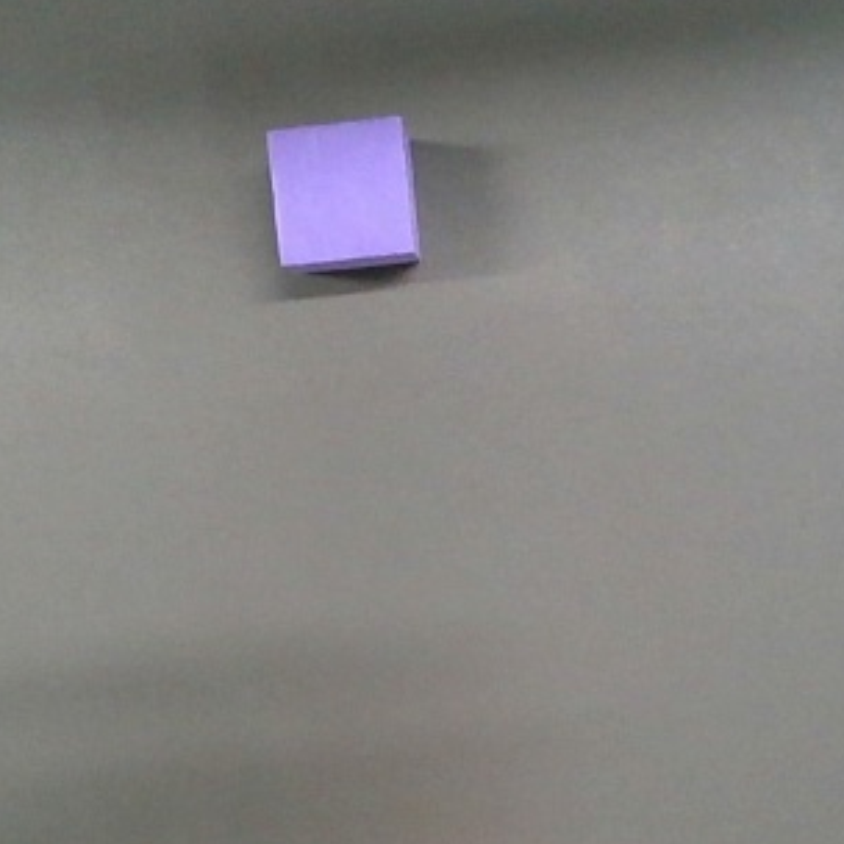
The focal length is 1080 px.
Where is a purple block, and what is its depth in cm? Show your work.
Pixel: (342, 179)
Endpoints: (335, 122), (351, 268)
Size in pixels = √((351 - 335)² + (268 - 122)²) = 147 px
Physical size ≈ 6.5 cm
Depth = focal length × physical size / size in pixels = 1080 × 6.5 / 147 = 47.8 cm
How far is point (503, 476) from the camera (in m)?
0.56
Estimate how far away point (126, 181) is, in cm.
54.5
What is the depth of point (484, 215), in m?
0.54
